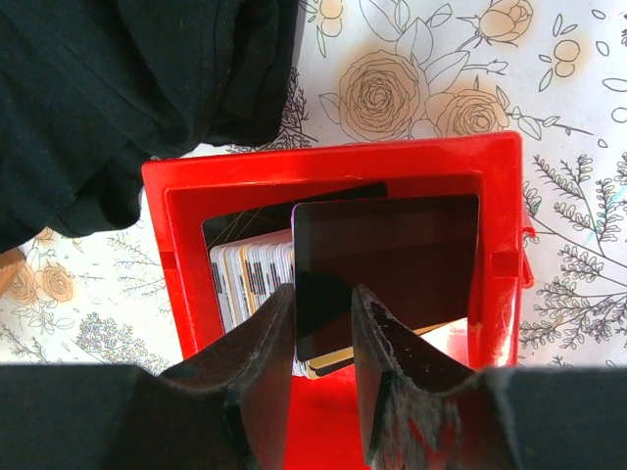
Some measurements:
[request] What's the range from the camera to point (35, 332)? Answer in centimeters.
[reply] 32.0 cm
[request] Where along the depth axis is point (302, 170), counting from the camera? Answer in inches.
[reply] 4.9 in
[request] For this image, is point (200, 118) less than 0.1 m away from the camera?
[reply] nope
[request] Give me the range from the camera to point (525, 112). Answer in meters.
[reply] 0.169 m
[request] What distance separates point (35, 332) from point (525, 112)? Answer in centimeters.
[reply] 35.3 cm
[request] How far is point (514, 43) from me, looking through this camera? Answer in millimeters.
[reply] 164 mm
